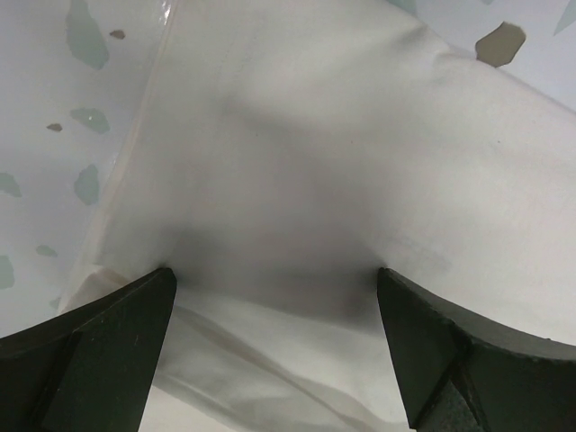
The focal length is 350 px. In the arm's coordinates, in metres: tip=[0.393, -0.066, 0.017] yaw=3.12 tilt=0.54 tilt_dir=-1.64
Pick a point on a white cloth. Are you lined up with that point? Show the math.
White cloth: at (317, 144)
Going straight down, the gripper lands at: (274, 272)
Gap right in the picture ≈ 0.017 m
Gap up in the picture ≈ 0.054 m
Picture right, in the arm's axes = (cos(yaw), sin(yaw)) = (cos(3.12), sin(3.12)) = (-1.000, 0.022)
Picture up, in the arm's axes = (-sin(yaw), cos(yaw)) = (-0.022, -1.000)
Move = gap right · picture right + gap up · picture up = 0.017 · (-1.000, 0.022) + 0.054 · (-0.022, -1.000) = (-0.018, -0.054) m
New position = tip + move = (0.393, -0.066) + (-0.018, -0.054) = (0.375, -0.120) m
Length of the move = √((-0.018)² + (-0.054)²) = 0.057 m
Lined up (within 0.02 m)? 0.057 ≥ 0.02, so no
